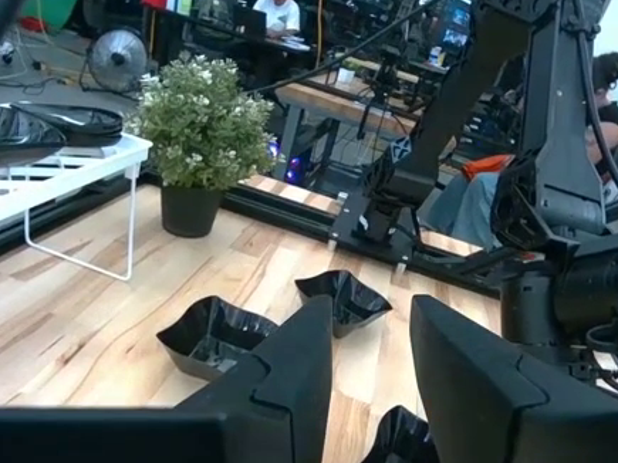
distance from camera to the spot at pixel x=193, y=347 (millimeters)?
Estimated at 420mm.
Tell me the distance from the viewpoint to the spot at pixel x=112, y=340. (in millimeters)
Maybe 411mm.
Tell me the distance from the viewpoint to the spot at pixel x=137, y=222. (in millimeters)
Around 607mm.
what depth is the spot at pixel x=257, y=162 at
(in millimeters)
Looks like 546mm.
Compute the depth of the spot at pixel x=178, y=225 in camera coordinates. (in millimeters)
Roughly 589mm from the viewpoint.
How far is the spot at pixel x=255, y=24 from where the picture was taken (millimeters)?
Somewhere near 3619mm.
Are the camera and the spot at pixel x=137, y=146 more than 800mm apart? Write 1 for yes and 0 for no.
0
